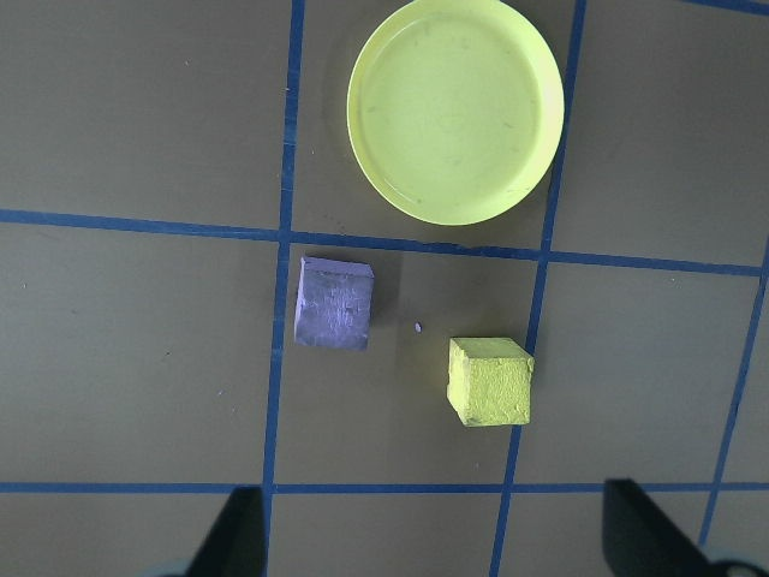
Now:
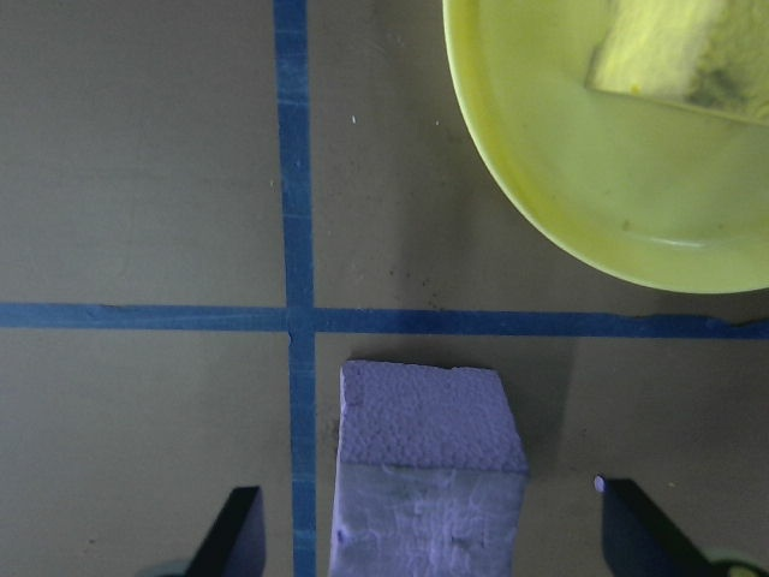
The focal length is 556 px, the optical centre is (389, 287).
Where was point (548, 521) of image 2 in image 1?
[395, 348]
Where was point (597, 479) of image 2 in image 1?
[416, 324]
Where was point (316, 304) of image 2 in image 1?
[292, 229]
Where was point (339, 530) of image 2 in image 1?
[301, 302]
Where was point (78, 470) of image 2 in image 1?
[169, 309]
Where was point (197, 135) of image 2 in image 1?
[249, 154]
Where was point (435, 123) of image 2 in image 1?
[344, 156]
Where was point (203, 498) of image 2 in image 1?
[228, 327]
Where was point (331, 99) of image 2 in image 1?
[303, 144]
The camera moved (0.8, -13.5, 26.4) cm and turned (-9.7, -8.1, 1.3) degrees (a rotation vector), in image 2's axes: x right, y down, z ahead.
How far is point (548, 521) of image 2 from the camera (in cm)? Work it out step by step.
Same point in image 1: (395, 348)
Lens distortion: small
Corrected for the turn = (395, 348) rotated by (9.7, 8.1, -1.3) degrees = (475, 253)
Parallax in y = 253 - 521 = -268 px
Pixels from centre = 253 - 287 = -34 px
Depth = (focal length × move down - pixels from centre × move ahead) / parallax = (556 × (-13.5) - (-34) × 26.4) / (-268) = (-7506 - (-897.6)) / (-268) = -6608.4 / (-268) = 24.7 cm
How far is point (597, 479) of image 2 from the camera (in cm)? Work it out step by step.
Same point in image 1: (416, 324)
Lens distortion: small
Corrected for the turn = (416, 324) rotated by (9.7, 8.1, -1.3) degrees = (496, 228)
Parallax in y = 228 - 479 = -251 px
Pixels from centre = 228 - 287 = -59 px
Depth = (focal length × move down - pixels from centre × move ahead) / parallax = (556 × (-13.5) - (-59) × 26.4) / (-251) = (-7506 - (-1557.6)) / (-251) = -5948.4 / (-251) = 23.7 cm
